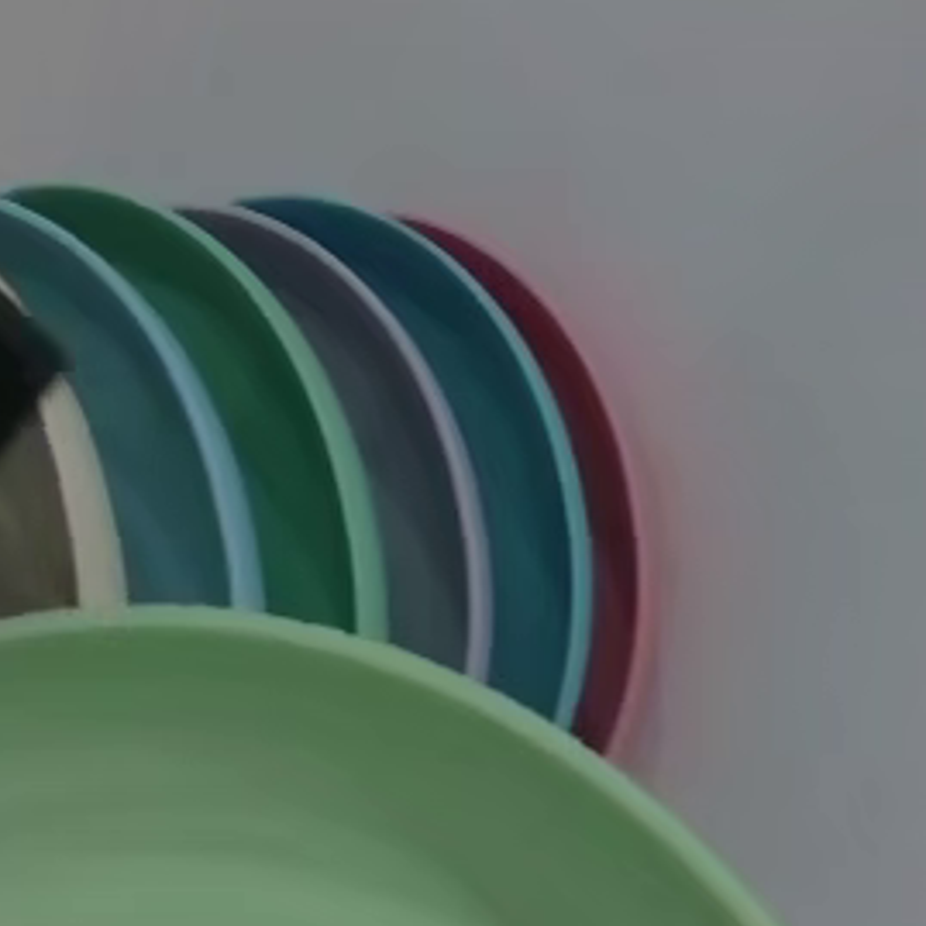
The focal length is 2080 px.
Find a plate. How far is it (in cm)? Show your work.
Position in the image: (266, 380)
Opposite edges: (110, 194), (385, 631)
Apparent span = √((385 - 110)² + (631 - 194)²) = 516 px
Physical span ≈ 11.2 cm
Distance = focal length × physical span / apparent span = 2080 × 11.2 / 516 = 45.1 cm
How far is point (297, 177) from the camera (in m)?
0.57
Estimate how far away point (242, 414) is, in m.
0.43
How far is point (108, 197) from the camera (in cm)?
44.4
